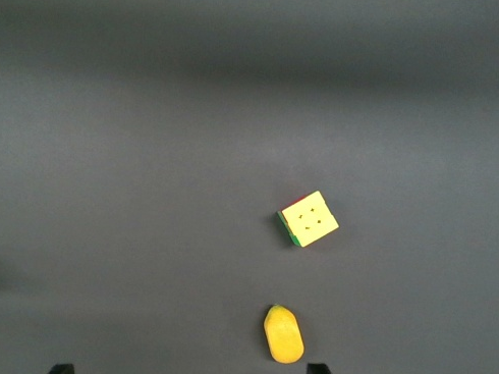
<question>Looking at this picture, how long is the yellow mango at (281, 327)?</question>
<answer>8.1 centimeters or so.</answer>
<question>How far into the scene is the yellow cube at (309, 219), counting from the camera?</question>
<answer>It's 53.2 centimeters away.</answer>
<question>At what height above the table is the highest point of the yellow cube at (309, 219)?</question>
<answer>It reaches 4.8 centimeters.</answer>
